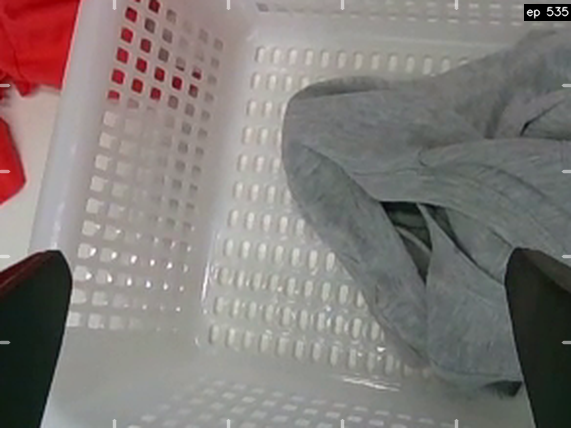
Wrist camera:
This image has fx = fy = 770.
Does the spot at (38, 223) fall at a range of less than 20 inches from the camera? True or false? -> True.
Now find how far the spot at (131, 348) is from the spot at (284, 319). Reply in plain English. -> Close to 3.2 inches.
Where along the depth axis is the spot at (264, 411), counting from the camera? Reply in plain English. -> Somewhere near 14.0 inches.
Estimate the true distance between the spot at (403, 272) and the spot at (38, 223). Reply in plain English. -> 6.4 inches
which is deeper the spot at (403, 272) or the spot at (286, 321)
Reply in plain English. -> The spot at (286, 321) is the farther one.
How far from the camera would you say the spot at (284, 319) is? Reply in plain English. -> That's 15.8 inches.
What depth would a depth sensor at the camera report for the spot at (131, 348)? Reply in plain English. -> I'd say 14.6 inches.
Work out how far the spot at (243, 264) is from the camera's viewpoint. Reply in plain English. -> Around 16.2 inches.
